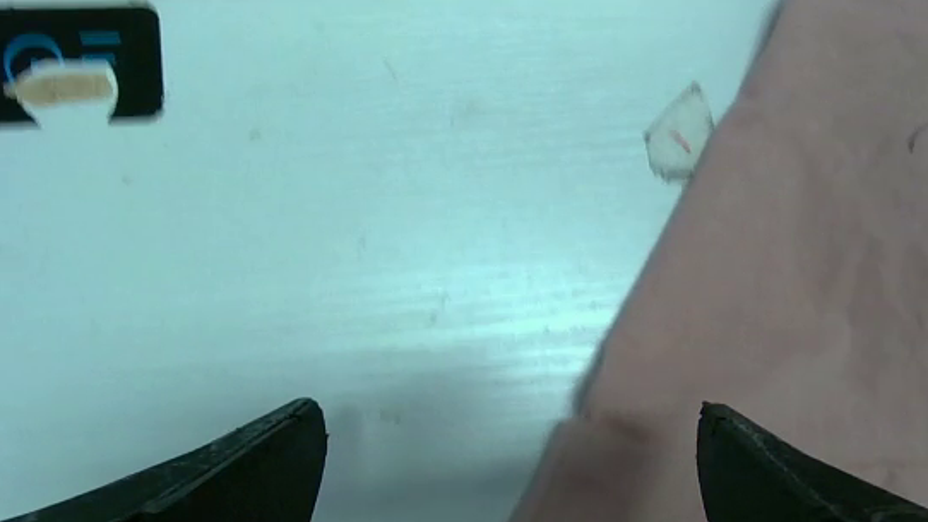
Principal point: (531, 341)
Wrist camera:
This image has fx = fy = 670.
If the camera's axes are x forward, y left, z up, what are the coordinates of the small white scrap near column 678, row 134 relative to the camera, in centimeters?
(21.0, -4.6, 6.5)
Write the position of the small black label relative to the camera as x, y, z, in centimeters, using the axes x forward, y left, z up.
(19.1, 11.8, 8.8)
